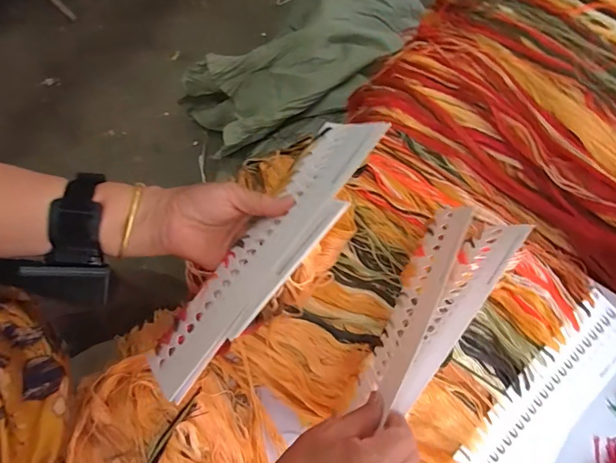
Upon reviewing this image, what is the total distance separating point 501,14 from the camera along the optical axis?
515mm

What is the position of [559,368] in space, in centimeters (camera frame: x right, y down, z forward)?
(27.8, 15.2, 45.5)

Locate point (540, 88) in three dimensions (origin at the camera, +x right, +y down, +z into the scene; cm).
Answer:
(27.7, -17.0, 48.9)

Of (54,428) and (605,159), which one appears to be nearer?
(54,428)

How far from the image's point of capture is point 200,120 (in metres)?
1.264

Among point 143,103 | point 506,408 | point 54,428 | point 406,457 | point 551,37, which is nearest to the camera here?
point 406,457

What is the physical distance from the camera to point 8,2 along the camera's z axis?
1.342 m

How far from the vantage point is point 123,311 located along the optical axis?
677 mm

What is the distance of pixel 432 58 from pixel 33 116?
1.371 metres

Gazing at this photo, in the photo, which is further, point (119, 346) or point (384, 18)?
point (384, 18)

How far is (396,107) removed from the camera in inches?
22.21

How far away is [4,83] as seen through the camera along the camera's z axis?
1360 millimetres

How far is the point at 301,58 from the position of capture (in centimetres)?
109.1

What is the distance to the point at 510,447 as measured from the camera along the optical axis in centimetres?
44.0

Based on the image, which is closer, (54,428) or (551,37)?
(54,428)

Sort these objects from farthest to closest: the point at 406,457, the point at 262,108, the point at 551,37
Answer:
the point at 262,108, the point at 551,37, the point at 406,457

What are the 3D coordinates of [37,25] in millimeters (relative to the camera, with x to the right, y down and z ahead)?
(-901, -684, 1367)

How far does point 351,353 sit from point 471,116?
0.343 m

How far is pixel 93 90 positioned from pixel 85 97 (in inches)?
1.41

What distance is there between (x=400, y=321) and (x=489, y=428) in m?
0.168

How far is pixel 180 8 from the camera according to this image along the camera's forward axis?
1459mm

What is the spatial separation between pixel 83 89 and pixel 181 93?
0.396 metres

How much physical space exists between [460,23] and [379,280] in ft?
1.205
